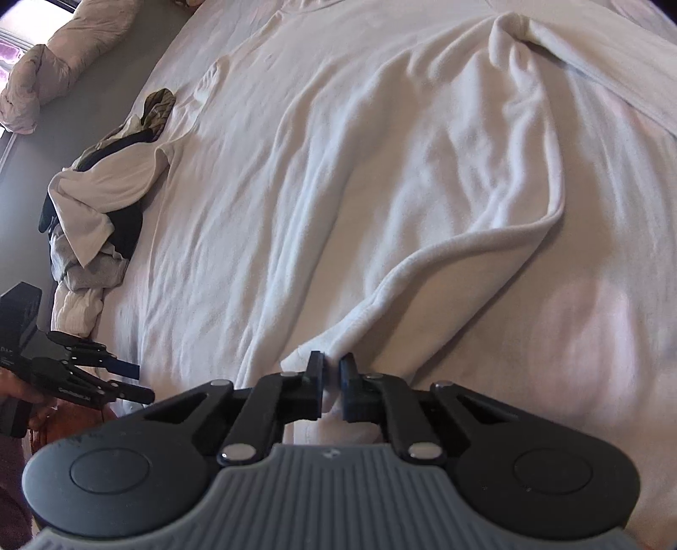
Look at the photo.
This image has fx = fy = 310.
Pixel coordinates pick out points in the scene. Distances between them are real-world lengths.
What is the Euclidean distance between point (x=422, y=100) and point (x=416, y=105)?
Approx. 7 millimetres.
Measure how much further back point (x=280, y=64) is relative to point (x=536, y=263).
Approx. 161 millimetres.
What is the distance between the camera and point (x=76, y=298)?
Approx. 415 millimetres.
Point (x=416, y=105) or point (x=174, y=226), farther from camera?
Point (x=174, y=226).
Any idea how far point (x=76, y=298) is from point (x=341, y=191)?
Approx. 500 millimetres.
